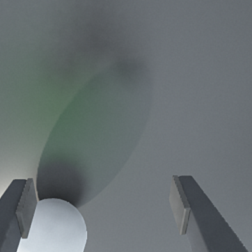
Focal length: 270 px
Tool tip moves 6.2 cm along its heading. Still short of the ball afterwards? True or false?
False.
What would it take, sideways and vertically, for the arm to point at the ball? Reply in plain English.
Go 3.5 cm left and 7.0 cm down.
